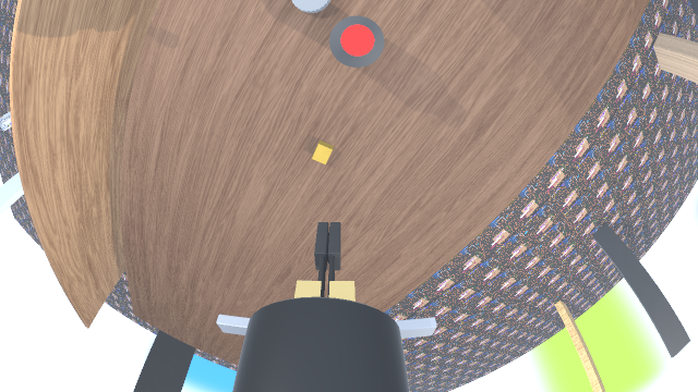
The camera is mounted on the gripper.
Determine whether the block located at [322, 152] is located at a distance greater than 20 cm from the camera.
yes

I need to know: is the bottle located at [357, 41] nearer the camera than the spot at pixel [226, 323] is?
no

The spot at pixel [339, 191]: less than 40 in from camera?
yes

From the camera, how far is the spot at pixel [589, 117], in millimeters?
It's about 1113 mm away.

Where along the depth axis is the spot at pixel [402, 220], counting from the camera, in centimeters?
That's 48.9 cm.

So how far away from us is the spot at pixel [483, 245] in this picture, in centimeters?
Maybe 166.6 cm.

